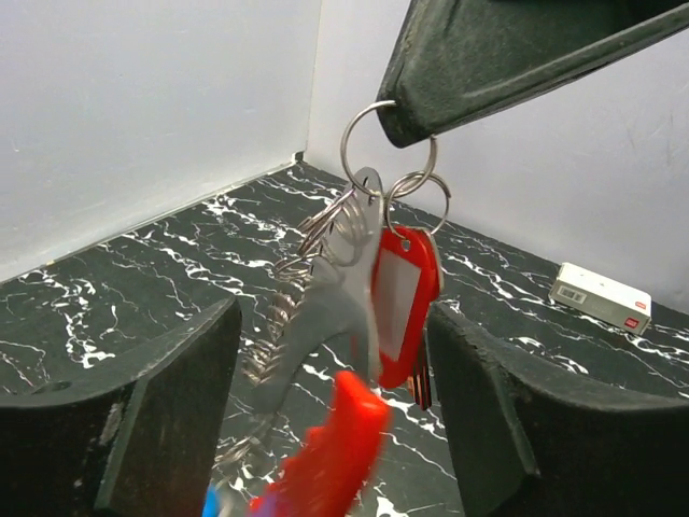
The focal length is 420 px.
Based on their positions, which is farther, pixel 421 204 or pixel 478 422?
pixel 421 204

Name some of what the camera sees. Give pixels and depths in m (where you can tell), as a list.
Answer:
- small white box [601,294]: 0.539 m
- coiled chain [282,323]
- red key [339,452]
- keyring [407,302]

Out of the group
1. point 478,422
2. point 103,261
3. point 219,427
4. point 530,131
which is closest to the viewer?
point 478,422

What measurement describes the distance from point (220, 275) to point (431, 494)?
0.34 metres

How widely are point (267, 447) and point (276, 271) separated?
9.17 inches

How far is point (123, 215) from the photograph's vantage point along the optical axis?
58.6cm

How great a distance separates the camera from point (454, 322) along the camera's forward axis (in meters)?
0.12

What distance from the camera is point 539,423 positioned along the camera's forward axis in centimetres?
6.3

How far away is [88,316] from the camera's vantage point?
1.439 ft

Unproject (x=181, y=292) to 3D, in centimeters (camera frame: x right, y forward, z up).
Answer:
(-18.0, 48.8, -3.6)

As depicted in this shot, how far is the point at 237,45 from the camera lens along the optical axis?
652 mm

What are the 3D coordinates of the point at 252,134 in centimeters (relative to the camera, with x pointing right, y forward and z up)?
(-15.1, 75.5, 22.8)

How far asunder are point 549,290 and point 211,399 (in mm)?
583

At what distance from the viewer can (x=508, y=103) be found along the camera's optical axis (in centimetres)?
10.3

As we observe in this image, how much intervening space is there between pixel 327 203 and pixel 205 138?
0.732 feet

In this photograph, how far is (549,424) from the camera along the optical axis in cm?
6.0

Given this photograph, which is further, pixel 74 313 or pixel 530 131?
pixel 530 131

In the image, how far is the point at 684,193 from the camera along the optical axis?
0.57m
